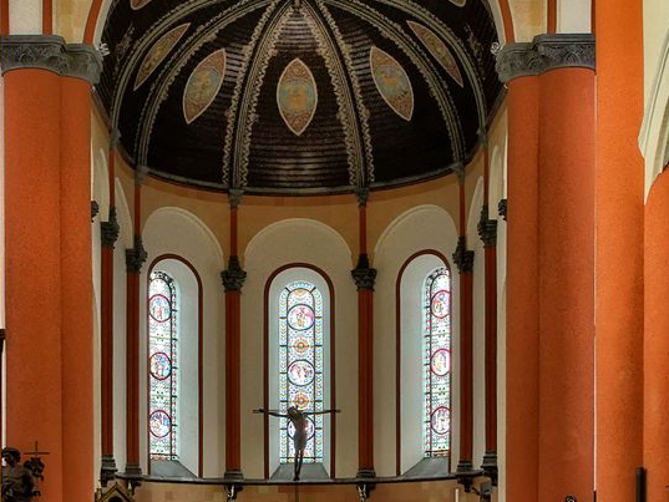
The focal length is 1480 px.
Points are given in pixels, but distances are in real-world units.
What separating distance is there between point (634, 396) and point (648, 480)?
2.92ft

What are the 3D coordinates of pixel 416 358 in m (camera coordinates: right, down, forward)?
(1.68, 2.19, 30.22)

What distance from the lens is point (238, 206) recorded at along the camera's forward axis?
30462mm

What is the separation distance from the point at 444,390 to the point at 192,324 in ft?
17.4

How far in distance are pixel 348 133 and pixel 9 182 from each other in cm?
1134

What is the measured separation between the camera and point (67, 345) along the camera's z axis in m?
20.3

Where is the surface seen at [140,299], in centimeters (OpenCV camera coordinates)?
(-374, 93, 2841)

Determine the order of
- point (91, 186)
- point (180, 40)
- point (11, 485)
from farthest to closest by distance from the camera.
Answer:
point (180, 40) → point (91, 186) → point (11, 485)

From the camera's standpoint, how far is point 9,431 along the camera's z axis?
1944cm

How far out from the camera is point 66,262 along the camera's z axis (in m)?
20.5

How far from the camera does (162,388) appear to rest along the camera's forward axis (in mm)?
29795

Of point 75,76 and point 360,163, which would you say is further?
point 360,163

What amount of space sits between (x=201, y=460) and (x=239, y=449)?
806mm

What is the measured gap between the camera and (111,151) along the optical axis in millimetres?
26102

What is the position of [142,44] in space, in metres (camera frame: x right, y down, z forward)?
(-3.38, -3.63, 26.14)

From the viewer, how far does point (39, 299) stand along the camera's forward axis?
19827mm

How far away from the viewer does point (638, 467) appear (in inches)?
545

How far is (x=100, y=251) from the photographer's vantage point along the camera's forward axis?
85.0 ft

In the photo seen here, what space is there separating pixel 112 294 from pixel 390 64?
23.0ft

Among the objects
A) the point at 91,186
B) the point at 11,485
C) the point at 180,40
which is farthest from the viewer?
the point at 180,40

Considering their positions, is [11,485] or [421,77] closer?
[11,485]

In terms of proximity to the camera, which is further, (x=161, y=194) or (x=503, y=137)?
(x=161, y=194)

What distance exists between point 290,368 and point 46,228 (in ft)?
37.5
